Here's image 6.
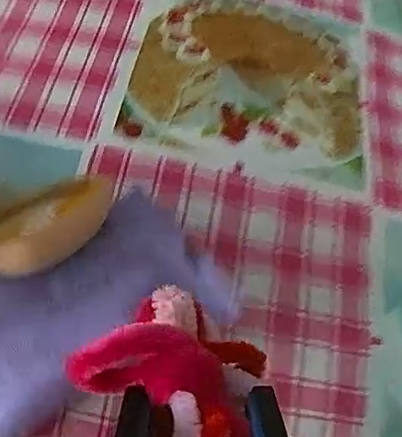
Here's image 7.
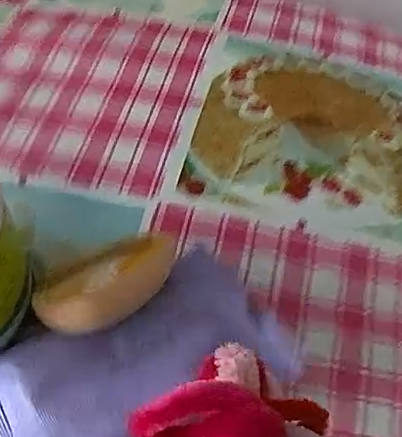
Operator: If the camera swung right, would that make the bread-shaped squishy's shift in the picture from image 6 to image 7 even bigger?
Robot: no
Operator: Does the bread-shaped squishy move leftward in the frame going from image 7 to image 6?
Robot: yes
